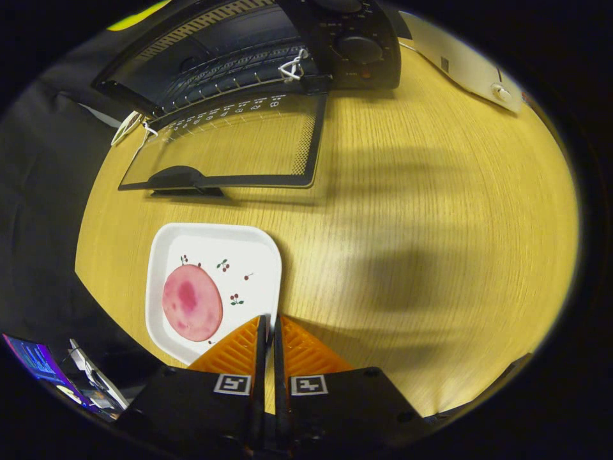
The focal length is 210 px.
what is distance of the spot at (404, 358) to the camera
11.9 centimetres
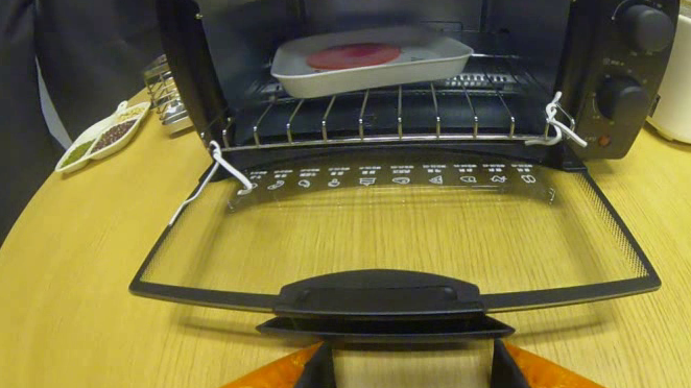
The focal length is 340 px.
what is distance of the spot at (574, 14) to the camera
14.4 centimetres
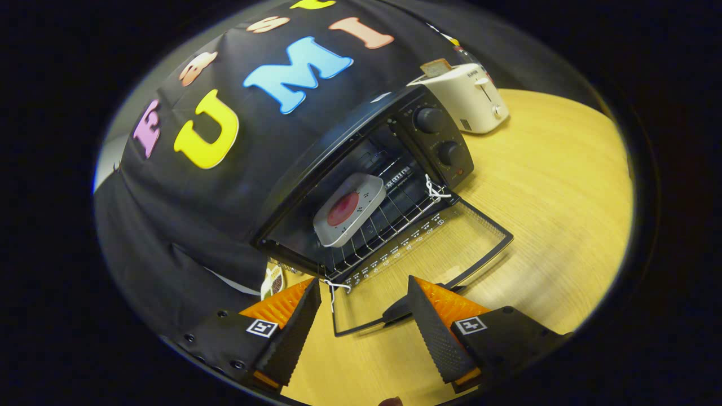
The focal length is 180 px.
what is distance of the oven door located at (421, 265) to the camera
23.5 centimetres
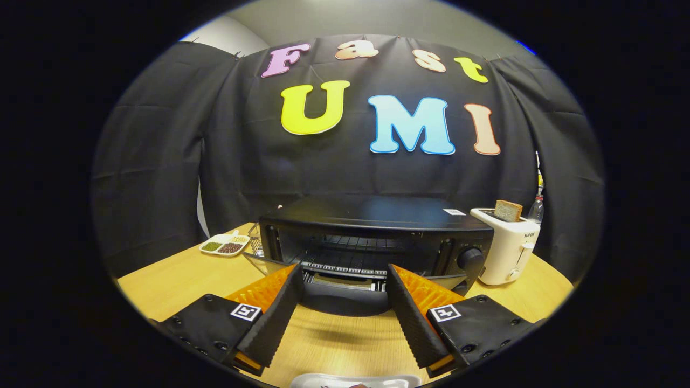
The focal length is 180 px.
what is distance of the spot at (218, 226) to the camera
77.5 centimetres
